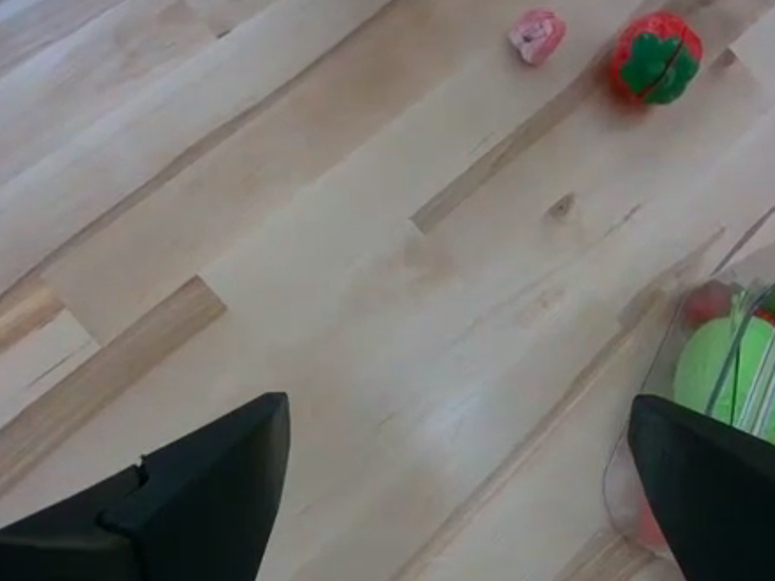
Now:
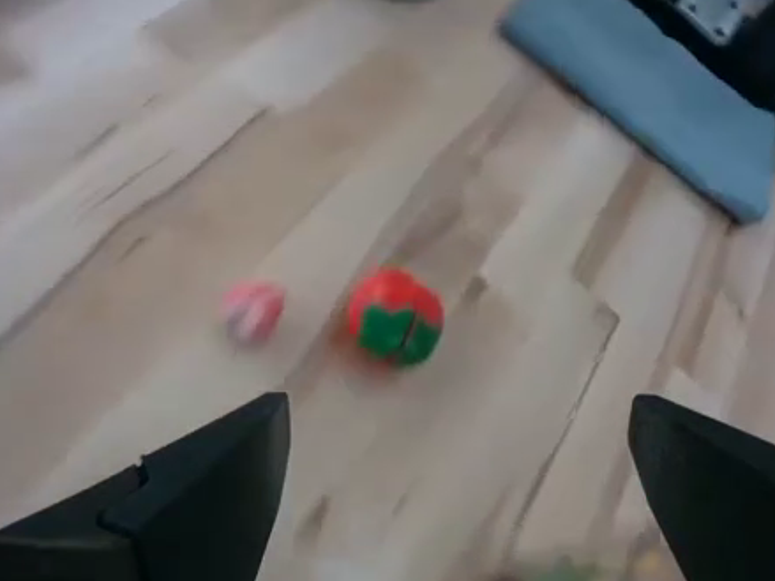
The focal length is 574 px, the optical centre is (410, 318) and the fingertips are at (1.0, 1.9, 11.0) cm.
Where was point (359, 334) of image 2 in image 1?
[622, 68]
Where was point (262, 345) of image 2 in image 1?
[539, 66]
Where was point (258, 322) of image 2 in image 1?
[542, 43]
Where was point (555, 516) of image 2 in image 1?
[762, 258]
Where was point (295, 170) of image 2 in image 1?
out of view
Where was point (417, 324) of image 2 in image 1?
[680, 54]
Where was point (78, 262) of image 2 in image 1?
out of view
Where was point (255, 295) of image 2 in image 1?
[544, 18]
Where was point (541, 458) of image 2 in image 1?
[758, 213]
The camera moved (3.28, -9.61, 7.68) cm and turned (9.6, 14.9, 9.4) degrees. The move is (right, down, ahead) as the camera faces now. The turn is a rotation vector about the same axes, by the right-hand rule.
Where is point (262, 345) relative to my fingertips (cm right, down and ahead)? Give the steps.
In image 1: (539, 66)
Lens distortion: small
Corrected for the turn = (539, 66) rotated by (-9.6, -14.9, -9.4) degrees = (353, 172)
Shift in y = 172 - 345 = -173 px
Pixels from centre = 172 - 318 = -146 px
Depth = (focal length · move down - pixels from centre · move ahead) / shift = (574 · (-9.61) - (-146) · 7.68) / (-173) = (-5516.14 - (-1121.28)) / (-173) = -4394.86 / (-173) = 25.4 cm
Right of the camera = (x - centre x) · depth / focal length = (262 - 410) · 25.4 / 574 = -6.5 cm
Down from the camera = (y - centre y) · depth / focal length = (345 - 318) · 25.4 / 574 = 1.2 cm
Offset = (right, down, depth) - fingertips = (-6.5, 1.2, 25.4) - (1.0, 1.9, 11.0) = (-7.5, -0.7, 14.4) cm
Would the fingertips close on that exact spot? no
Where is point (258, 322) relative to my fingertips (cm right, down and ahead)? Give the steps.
In image 1: (542, 43)
Lens distortion: small
Corrected for the turn = (542, 43) rotated by (-9.6, -14.9, -9.4) degrees = (352, 152)
Shift in y = 152 - 322 = -170 px
Pixels from centre = 152 - 318 = -166 px
Depth = (focal length · move down - pixels from centre · move ahead) / shift = (574 · (-9.61) - (-166) · 7.68) / (-170) = (-5516.14 - (-1274.88)) / (-170) = -4241.26 / (-170) = 24.9 cm
Right of the camera = (x - centre x) · depth / focal length = (258 - 410) · 24.9 / 574 = -6.6 cm
Down from the camera = (y - centre y) · depth / focal length = (322 - 318) · 24.9 / 574 = 0.2 cm
Offset = (right, down, depth) - fingertips = (-6.6, 0.2, 24.9) - (1.0, 1.9, 11.0) = (-7.6, -1.7, 13.9) cm
Would the fingertips close on that exact spot? no
